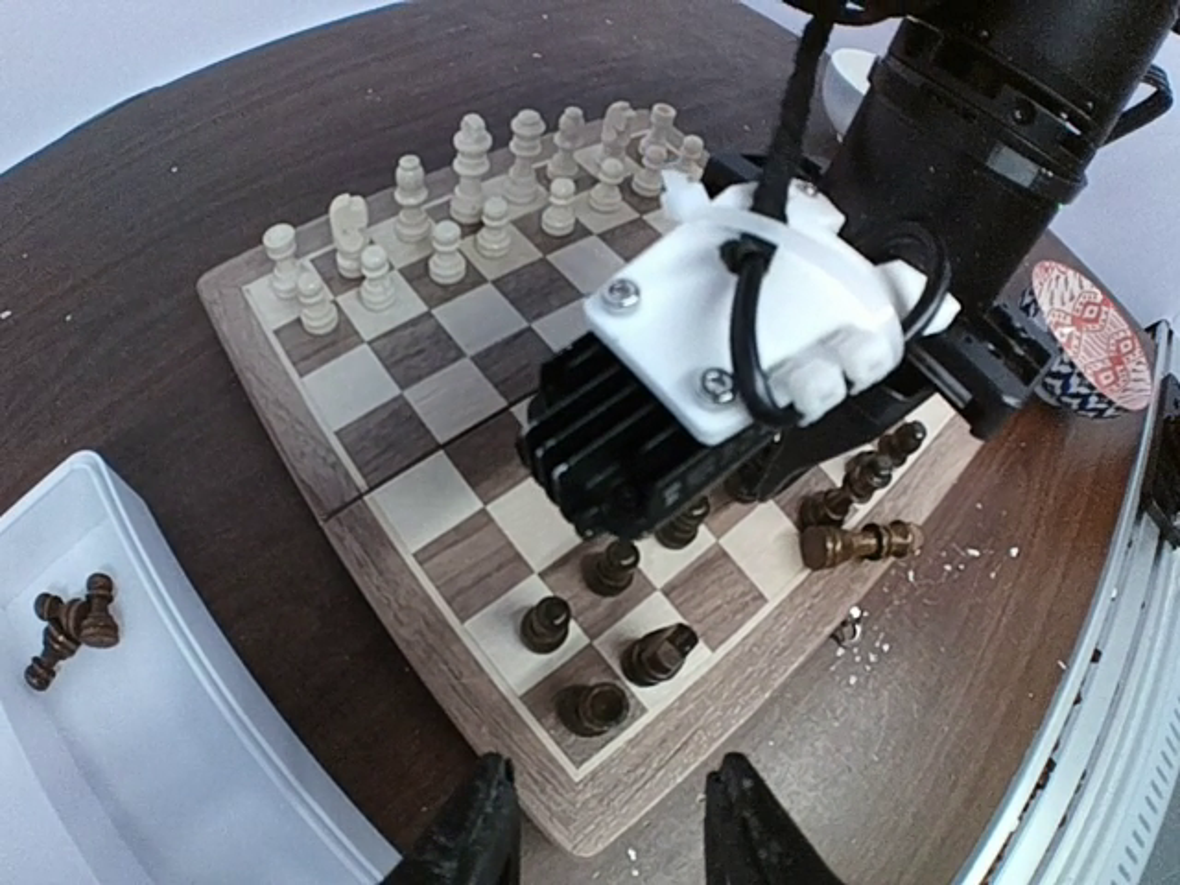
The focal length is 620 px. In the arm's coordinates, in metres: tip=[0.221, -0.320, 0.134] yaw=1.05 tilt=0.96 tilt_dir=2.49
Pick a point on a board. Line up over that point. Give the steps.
Board: at (391, 413)
Spot straight below the gripper: (553, 782)
Error right in the picture ≈ -0.068 m
Error up in the picture ≈ 0.126 m
Picture right, in the arm's axes = (cos(yaw), sin(yaw)) = (cos(1.05), sin(1.05)) = (0.498, 0.867)
Picture up, in the arm's axes = (-sin(yaw), cos(yaw)) = (-0.867, 0.498)
Move = error right × picture right + error up × picture up = -0.068 × (0.498, 0.867) + 0.126 × (-0.867, 0.498) = (-0.143, 0.004) m
New position = tip + move = (0.221, -0.320) + (-0.143, 0.004) = (0.078, -0.316) m
Length of the move = √((-0.143)² + 0.004²) = 0.143 m
Lined up already (within 0.02 m)? 0.143 ≥ 0.02, so no
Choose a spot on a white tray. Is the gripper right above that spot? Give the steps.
White tray: at (153, 769)
Spot straight below the gripper: (553, 782)
Error right in the picture ≈ -0.145 m
Error up in the picture ≈ -0.016 m, after correcting for the viewing angle (in raw pixels, the point is above the landing spot)
Picture right, in the arm's axes = (cos(yaw), sin(yaw)) = (cos(1.05), sin(1.05)) = (0.498, 0.867)
Picture up, in the arm's axes = (-sin(yaw), cos(yaw)) = (-0.867, 0.498)
Move = error right × picture right + error up × picture up = -0.145 × (0.498, 0.867) + (-0.016) × (-0.867, 0.498) = (-0.058, -0.134) m
New position = tip + move = (0.221, -0.320) + (-0.058, -0.134) = (0.163, -0.454) m
Length of the move = √((-0.058)² + (-0.134)²) = 0.146 m
Lined up (within 0.02 m)? 0.146 ≥ 0.02, so no
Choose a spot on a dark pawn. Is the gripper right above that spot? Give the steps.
Dark pawn: at (653, 659)
Spot straight below the gripper: (553, 782)
Error right in the picture ≈ 0.024 m
Error up in the picture ≈ 0.036 m
Picture right, in the arm's axes = (cos(yaw), sin(yaw)) = (cos(1.05), sin(1.05)) = (0.498, 0.867)
Picture up, in the arm's axes = (-sin(yaw), cos(yaw)) = (-0.867, 0.498)
Move = error right × picture right + error up × picture up = 0.024 × (0.498, 0.867) + 0.036 × (-0.867, 0.498) = (-0.019, 0.039) m
New position = tip + move = (0.221, -0.320) + (-0.019, 0.039) = (0.202, -0.281) m
Length of the move = √((-0.019)² + 0.039²) = 0.043 m
Lined up (within 0.02 m)? 0.043 ≥ 0.02, so no
